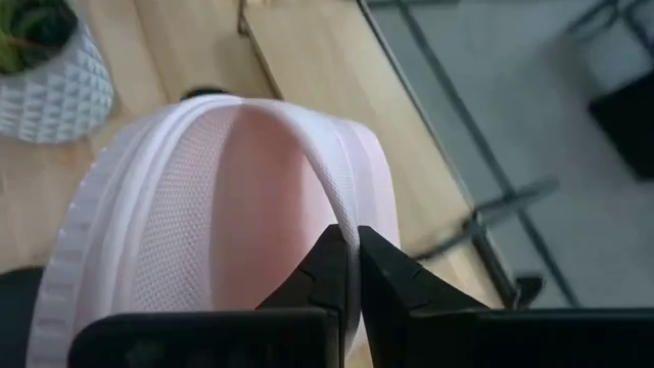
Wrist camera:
Input: I need to know: is point (458,51) nearer the camera than point (372,272) is?
Output: No
Input: I need to know: is point (517,79) nearer the camera than point (408,270) is?
Output: No
Input: I need to know: is point (464,57) nearer the camera than point (102,275) is?
Output: No
